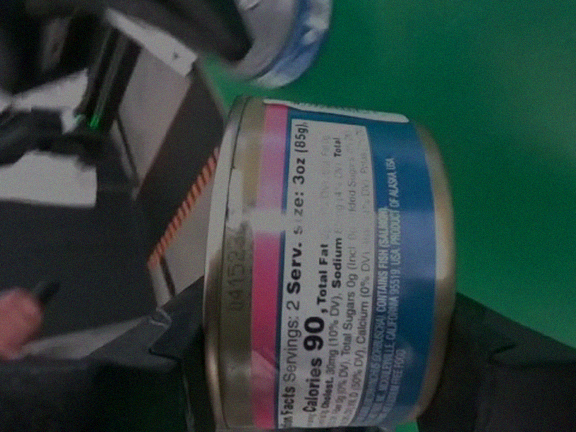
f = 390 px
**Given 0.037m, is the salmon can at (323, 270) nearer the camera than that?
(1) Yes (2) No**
(2) No

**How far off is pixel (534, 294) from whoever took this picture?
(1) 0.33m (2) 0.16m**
(2) 0.16m

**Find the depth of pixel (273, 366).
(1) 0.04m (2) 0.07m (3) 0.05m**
(2) 0.07m

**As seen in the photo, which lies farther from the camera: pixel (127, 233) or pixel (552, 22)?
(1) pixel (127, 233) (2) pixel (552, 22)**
(1) pixel (127, 233)

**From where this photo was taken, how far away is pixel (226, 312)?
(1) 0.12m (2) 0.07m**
(2) 0.07m

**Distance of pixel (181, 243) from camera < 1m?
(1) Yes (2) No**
(2) No

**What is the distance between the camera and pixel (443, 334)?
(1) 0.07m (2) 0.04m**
(1) 0.07m

